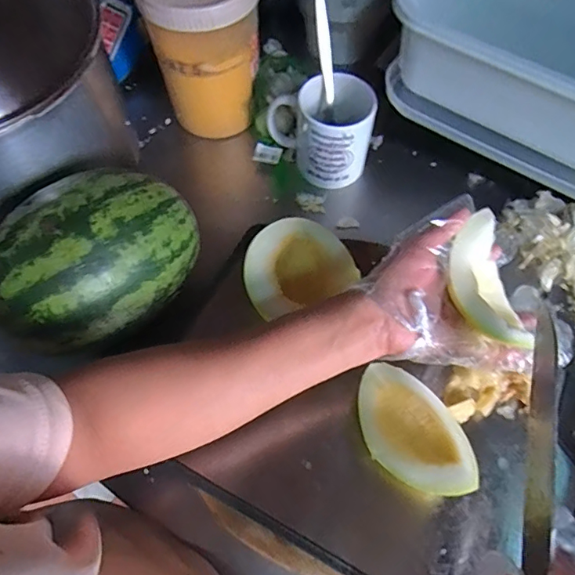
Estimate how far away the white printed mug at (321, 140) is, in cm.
52.8
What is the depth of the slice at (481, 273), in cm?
35.9
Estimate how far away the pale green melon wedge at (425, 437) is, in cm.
36.9
